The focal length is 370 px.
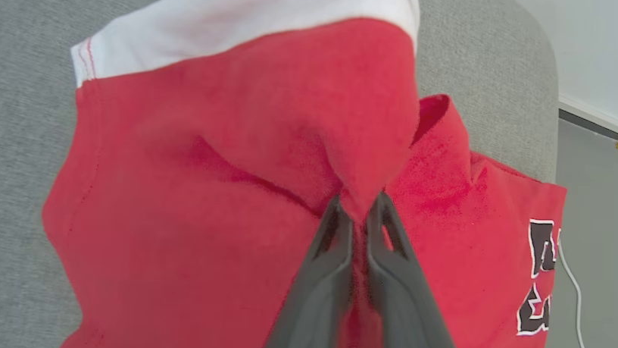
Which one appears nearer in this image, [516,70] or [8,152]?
[8,152]

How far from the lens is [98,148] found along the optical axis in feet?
0.630

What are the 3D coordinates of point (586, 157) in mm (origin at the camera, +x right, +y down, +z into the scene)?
(634, -42, 753)

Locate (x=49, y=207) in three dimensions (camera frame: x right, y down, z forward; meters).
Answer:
(-0.123, 0.016, 0.195)

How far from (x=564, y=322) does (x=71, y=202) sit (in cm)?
82.7

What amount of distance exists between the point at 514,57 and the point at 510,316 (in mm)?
227

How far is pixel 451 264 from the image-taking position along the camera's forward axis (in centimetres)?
23.6

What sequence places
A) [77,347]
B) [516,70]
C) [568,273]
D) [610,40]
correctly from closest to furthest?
[77,347]
[516,70]
[610,40]
[568,273]

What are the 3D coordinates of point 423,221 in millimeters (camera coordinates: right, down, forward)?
(75, 30, 232)

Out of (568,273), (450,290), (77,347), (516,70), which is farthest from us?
(568,273)

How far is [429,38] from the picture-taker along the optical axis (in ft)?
0.920

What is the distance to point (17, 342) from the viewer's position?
186 millimetres

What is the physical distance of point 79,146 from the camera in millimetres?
196

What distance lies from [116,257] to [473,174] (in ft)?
0.698

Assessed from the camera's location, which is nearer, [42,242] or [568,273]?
[42,242]

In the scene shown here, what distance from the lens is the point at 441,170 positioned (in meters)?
0.229

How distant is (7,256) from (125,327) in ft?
0.211

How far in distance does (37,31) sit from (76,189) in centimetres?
8.3

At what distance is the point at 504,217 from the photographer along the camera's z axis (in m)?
0.245

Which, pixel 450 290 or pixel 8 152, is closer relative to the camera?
pixel 8 152

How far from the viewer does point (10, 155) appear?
7.66 inches

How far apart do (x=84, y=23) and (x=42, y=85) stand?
39mm

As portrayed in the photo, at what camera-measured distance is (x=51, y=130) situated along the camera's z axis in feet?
0.658
